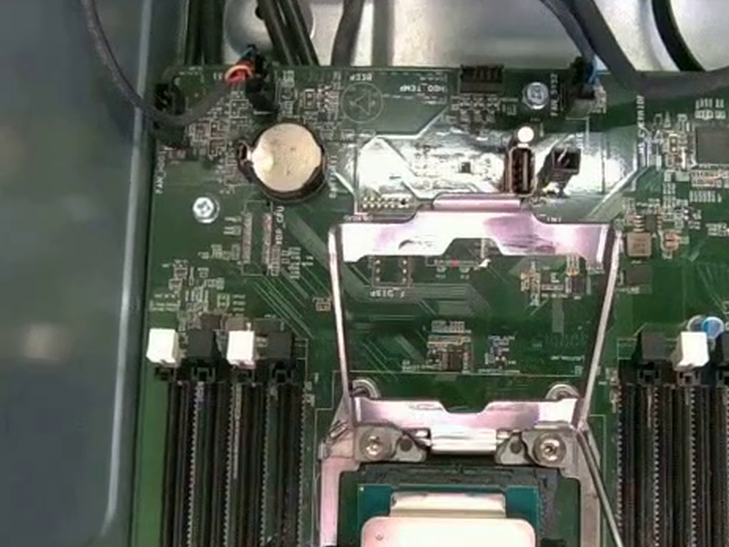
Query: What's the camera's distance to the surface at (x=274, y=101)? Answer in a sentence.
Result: I'd estimate 0.187 m.
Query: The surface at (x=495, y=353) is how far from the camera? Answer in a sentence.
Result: The surface at (x=495, y=353) sits about 0.171 m away.
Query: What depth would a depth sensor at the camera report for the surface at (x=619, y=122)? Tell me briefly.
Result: 0.178 m.
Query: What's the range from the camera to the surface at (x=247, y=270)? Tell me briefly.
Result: 0.181 m, roughly.
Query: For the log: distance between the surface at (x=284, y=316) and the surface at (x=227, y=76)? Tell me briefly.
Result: 0.065 m
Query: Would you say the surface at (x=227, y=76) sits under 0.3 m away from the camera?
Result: Yes
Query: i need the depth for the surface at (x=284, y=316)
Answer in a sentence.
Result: The camera is 0.178 m from the surface at (x=284, y=316).
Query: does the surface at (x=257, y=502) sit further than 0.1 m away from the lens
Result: Yes
